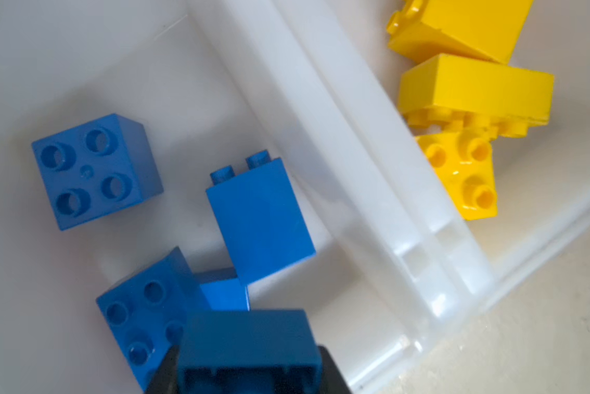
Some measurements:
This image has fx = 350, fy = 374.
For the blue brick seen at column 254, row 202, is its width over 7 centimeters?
No
